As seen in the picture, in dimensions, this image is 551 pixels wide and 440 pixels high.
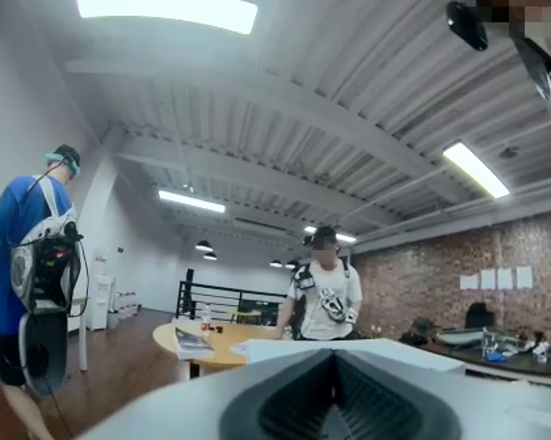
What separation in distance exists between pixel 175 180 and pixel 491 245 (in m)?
5.556

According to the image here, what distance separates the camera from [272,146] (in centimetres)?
266.6

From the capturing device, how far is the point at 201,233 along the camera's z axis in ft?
17.104

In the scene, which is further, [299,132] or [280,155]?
[280,155]

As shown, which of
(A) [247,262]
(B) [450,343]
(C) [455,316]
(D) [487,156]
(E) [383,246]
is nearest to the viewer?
(B) [450,343]

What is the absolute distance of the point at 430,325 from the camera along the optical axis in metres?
2.339

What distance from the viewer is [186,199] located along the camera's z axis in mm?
3384

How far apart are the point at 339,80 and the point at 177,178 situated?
330.6 cm

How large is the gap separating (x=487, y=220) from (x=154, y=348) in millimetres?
5269

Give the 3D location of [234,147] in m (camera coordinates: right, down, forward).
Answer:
(-0.591, -1.014, 2.836)

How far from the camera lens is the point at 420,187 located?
8.633 ft

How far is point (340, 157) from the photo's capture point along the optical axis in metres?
2.584

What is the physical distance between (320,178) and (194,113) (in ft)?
6.497

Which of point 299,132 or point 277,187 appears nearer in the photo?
point 299,132

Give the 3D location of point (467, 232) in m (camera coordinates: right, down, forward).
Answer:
(3.036, 0.076, 2.250)

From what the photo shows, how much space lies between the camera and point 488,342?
0.678m

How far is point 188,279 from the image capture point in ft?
15.481

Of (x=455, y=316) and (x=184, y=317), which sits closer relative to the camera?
(x=455, y=316)

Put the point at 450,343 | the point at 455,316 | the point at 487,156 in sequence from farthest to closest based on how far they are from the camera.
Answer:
1. the point at 455,316
2. the point at 487,156
3. the point at 450,343

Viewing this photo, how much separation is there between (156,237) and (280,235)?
10.001 ft

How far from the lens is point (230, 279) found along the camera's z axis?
199.68 inches

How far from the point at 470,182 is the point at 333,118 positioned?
91.60 inches

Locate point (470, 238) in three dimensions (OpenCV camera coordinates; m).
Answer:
(3.028, 0.180, 2.176)
